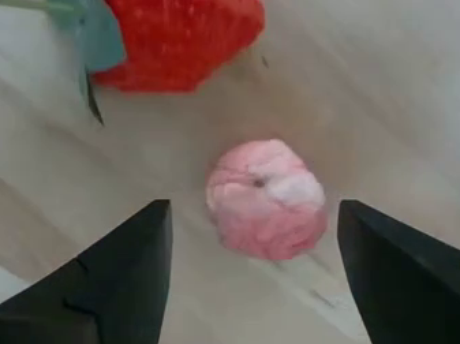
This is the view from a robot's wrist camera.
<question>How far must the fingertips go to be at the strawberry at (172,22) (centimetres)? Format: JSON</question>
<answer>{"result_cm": 5.7}</answer>
